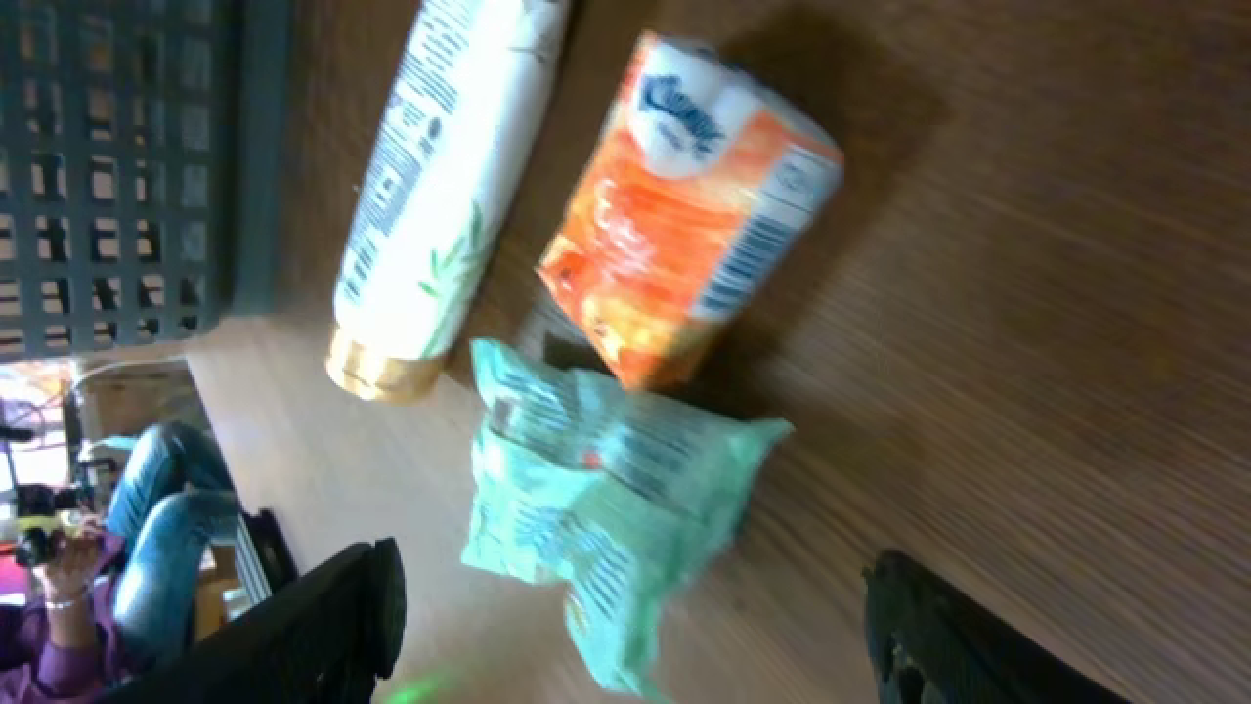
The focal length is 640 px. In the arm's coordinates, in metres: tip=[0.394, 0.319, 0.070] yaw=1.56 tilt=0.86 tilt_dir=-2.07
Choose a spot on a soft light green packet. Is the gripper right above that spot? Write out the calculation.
Soft light green packet: pixel (614, 470)
Where the gripper would land: (853, 485)
Gap right in the picture ~ -0.044 m
Gap up in the picture ~ 0.002 m
Picture right, in the arm's axes = (cos(yaw), sin(yaw)) = (cos(1.56), sin(1.56)) = (0.011, 1.000)
Picture up, in the arm's axes = (-sin(yaw), cos(yaw)) = (-1.000, 0.011)
Move = gap right * picture right + gap up * picture up = -0.044 * (0.011, 1.000) + 0.002 * (-1.000, 0.011) = (-0.002, -0.044) m
Goal = tip + move = (0.394, 0.319) + (-0.002, -0.044) = (0.392, 0.275) m
Distance to move = sqrt((-0.002)**2 + (-0.044)**2) = 0.044 m
Lined up (within 0.02 m)? 0.044 >= 0.02, so no
